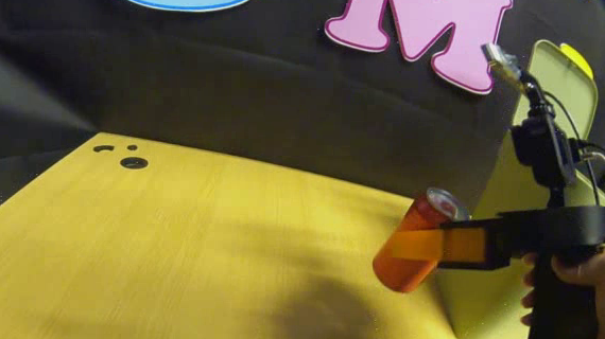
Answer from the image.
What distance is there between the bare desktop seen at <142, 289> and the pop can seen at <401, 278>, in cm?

28.0

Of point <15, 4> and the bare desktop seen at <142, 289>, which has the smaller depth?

bare desktop seen at <142, 289>

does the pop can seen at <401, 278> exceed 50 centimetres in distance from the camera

No.

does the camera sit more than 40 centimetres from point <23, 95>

Yes.

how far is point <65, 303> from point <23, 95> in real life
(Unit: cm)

55.8

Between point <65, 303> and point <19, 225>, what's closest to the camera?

point <65, 303>

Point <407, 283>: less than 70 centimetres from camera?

Yes.

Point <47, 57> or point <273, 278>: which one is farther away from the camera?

point <47, 57>

